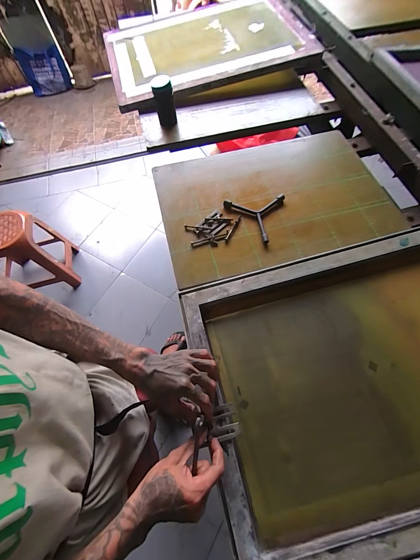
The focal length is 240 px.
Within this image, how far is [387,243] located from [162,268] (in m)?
1.271

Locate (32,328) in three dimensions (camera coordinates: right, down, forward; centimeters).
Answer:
(-25.2, 6.8, 33.6)

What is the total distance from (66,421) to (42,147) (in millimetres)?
2516

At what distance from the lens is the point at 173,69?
0.891 m

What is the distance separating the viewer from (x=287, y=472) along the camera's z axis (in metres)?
0.391

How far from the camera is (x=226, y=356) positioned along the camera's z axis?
474 millimetres

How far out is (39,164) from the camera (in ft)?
6.202

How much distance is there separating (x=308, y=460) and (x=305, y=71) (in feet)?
3.821

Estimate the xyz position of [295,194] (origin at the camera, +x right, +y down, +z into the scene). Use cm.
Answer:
(22.8, -22.9, 63.3)

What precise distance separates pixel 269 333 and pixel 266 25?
44.32 inches

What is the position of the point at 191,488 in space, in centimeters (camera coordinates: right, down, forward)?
(-2.5, 28.2, 32.0)

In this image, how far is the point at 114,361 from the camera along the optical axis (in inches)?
14.65

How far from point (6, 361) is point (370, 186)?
823mm

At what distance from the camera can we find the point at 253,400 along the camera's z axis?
0.437 m

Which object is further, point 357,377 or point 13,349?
point 357,377

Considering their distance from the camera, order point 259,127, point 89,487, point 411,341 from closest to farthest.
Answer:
point 89,487
point 411,341
point 259,127

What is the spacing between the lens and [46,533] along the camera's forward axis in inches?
8.53

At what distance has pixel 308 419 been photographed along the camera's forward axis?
0.417 meters

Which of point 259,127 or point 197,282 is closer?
point 197,282

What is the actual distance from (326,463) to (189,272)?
425mm

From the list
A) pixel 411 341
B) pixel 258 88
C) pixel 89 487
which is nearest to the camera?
pixel 89 487

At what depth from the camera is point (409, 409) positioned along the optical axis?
1.331ft

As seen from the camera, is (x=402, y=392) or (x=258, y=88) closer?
(x=402, y=392)
